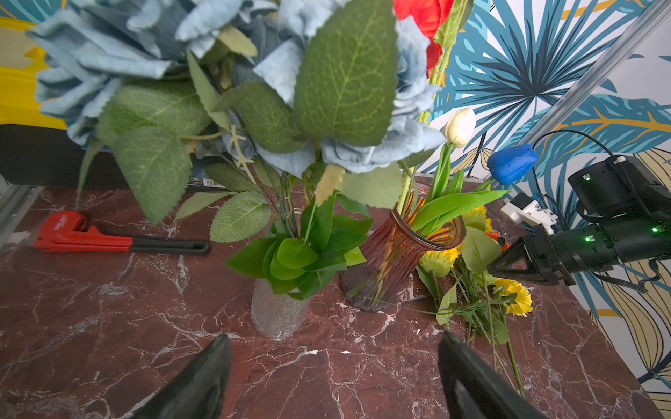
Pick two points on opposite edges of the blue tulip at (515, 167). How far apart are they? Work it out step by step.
Actual size: about 3.2 cm
Opposite edges: (507, 148), (520, 178)
Size in pixels = sqrt((520 - 507)^2 + (178 - 148)^2) = 33 px
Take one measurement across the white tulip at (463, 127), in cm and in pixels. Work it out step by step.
Actual size: about 3.3 cm
Opposite edges: (449, 118), (472, 134)
Size in pixels = sqrt((472 - 449)^2 + (134 - 118)^2) = 28 px
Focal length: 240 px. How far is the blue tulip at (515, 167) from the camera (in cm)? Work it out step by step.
Depth = focal length * actual size / size in pixels = 240 * 3.2 / 33 = 23.3 cm
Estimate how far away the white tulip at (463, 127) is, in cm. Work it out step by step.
Depth = focal length * actual size / size in pixels = 240 * 3.3 / 28 = 28.3 cm
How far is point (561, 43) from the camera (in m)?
0.547
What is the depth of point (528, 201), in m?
0.407
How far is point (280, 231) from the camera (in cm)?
22.2
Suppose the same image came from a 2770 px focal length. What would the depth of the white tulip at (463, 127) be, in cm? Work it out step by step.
Depth = focal length * actual size / size in pixels = 2770 * 3.3 / 28 = 326.5 cm
